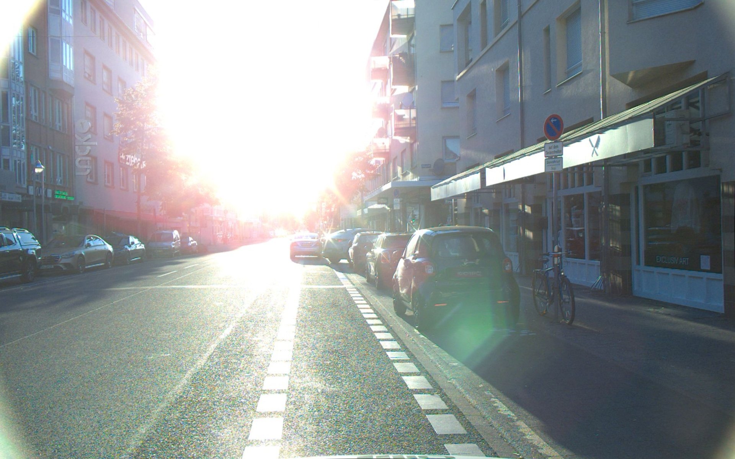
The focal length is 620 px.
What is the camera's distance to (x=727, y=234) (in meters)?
9.53

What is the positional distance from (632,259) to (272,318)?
7393 mm

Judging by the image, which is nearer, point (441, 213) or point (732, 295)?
point (732, 295)

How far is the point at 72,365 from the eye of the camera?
7.09 m

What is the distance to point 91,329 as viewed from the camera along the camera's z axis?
966cm

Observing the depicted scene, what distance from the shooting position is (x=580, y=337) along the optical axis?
857 centimetres

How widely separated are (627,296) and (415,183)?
71.5ft

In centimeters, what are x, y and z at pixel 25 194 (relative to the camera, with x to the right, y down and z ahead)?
(-1605, -135, 2846)

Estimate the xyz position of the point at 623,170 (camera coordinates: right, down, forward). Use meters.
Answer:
(5.14, -1.08, 12.72)

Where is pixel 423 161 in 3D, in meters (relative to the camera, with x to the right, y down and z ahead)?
(2.89, -3.55, 35.74)

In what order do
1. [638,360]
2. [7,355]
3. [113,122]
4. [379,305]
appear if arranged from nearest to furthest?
[638,360], [7,355], [379,305], [113,122]

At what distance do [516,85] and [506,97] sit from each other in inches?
73.9

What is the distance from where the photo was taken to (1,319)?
11.3 meters

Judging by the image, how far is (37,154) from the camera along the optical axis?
3113 cm

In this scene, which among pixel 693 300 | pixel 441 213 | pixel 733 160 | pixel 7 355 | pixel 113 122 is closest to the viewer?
pixel 7 355

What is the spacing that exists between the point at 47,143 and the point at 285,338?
2860 cm

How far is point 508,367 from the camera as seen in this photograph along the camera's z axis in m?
7.29

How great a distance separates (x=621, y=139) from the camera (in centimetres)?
1027

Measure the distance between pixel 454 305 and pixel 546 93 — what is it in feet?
30.4

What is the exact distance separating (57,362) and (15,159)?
2418cm

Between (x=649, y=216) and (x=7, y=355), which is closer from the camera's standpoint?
(x=7, y=355)

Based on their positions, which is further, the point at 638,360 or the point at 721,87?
the point at 721,87

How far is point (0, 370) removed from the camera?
685 cm
